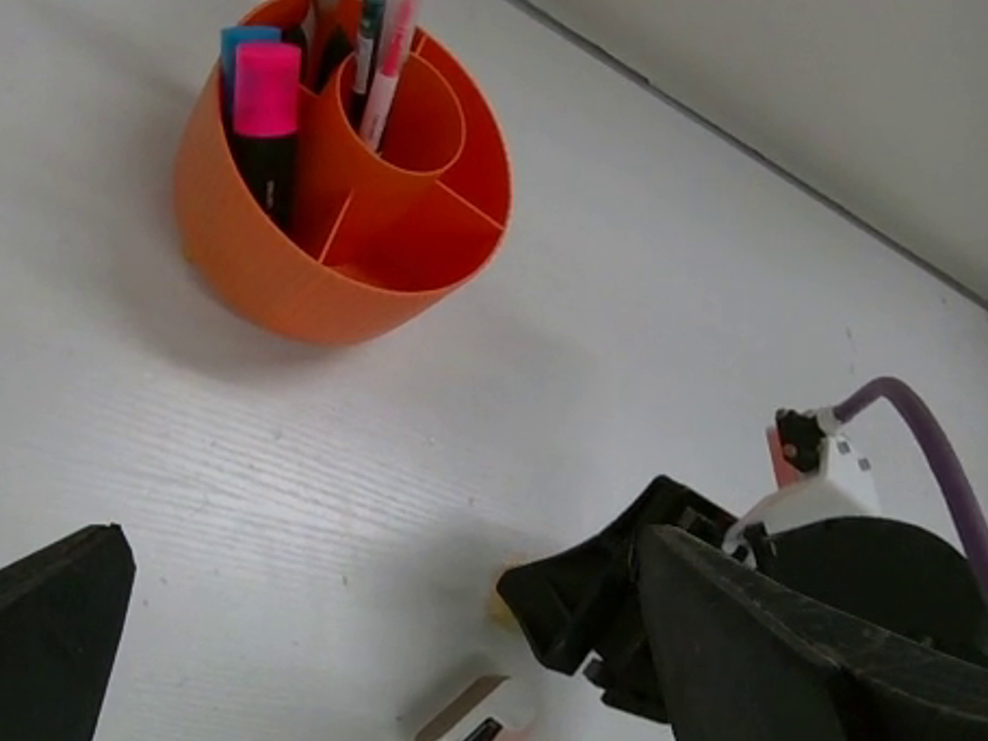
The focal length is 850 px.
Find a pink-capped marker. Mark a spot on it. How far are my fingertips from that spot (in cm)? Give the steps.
Where the fingertips would meet: pixel (382, 542), depth ~ 14.9 cm
Pink-capped marker: pixel (267, 68), depth ~ 32.7 cm
Forward = object depth - fingertip depth = 32.7 - 14.9 = 17.8 cm
Right of the fingertips ~ -5.1 cm
Down from the fingertips ~ -16.4 cm
Straight-line distance = sqrt(forward**2 + right**2 + down**2) = sqrt(17.8**2 + (-5.1)**2 + (-16.4)**2) = 24.7 cm
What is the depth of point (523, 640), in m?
0.466
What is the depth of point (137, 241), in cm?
40.7
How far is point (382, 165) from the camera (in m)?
0.345
